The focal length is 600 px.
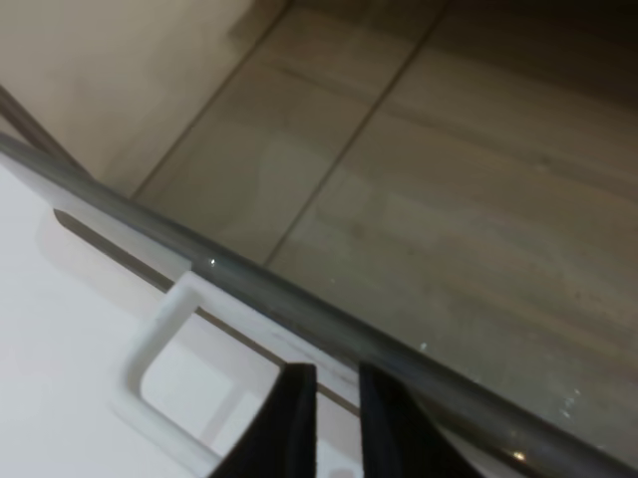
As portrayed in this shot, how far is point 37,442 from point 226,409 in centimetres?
6.9

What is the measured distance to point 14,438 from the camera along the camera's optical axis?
0.21 metres

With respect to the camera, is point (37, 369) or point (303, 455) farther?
point (37, 369)

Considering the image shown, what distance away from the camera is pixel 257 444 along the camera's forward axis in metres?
0.09

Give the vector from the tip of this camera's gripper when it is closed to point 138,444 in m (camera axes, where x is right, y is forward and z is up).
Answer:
(-0.064, 0.083, -0.037)

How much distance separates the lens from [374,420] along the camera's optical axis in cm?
9.6

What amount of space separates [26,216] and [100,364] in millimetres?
83

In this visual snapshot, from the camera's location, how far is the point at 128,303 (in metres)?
0.23

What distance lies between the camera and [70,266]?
0.797ft

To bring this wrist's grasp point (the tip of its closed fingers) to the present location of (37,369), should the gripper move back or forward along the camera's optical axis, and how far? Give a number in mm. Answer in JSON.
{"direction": "forward", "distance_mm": 104}

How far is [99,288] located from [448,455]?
0.18 m

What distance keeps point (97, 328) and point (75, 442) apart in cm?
4.1

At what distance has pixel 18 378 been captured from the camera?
0.22m

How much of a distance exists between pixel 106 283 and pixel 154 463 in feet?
0.24

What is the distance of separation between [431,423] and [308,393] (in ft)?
0.07

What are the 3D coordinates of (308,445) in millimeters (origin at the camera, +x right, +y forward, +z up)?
(-1, 94, -32)

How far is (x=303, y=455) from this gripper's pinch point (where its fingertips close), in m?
0.03

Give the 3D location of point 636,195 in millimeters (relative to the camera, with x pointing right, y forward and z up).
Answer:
(114, 217, 17)

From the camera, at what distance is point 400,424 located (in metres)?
0.09

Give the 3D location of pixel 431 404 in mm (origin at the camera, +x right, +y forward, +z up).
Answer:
(19, 99, -26)

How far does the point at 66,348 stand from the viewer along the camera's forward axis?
8.89 inches

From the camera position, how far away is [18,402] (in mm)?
219
